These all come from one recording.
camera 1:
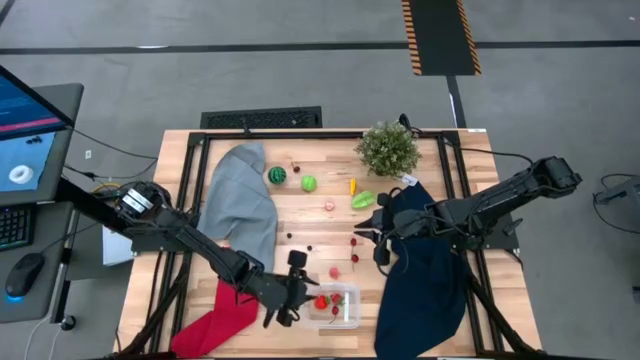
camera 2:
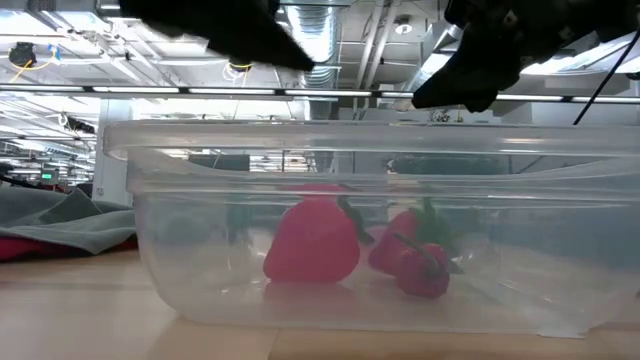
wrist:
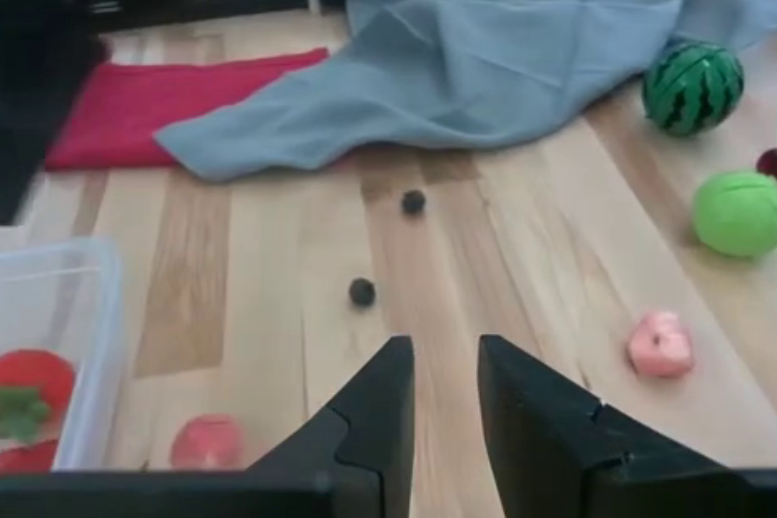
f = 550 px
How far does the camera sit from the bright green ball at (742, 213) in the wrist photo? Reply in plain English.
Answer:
294 mm from the camera.
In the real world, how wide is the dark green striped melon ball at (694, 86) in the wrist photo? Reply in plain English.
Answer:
That'd be about 60 mm.
